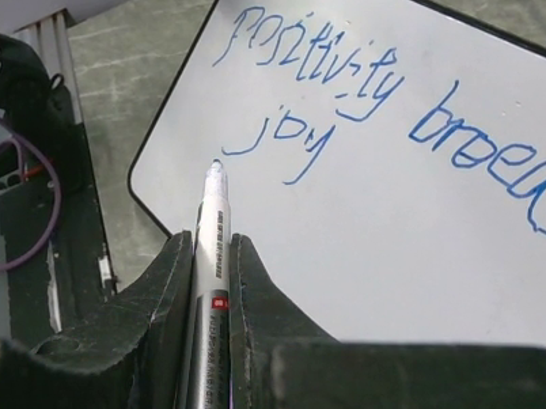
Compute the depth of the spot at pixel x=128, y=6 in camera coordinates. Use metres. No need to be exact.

Its depth is about 0.82 metres.

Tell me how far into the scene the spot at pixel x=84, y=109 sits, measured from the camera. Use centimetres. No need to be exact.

Its depth is about 71 centimetres.

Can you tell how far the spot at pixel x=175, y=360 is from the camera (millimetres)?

Around 103 millimetres.

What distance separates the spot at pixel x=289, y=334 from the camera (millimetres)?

It's roughly 85 millimetres from the lens.

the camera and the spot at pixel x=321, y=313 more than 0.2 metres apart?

yes

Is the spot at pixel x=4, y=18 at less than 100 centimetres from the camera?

yes

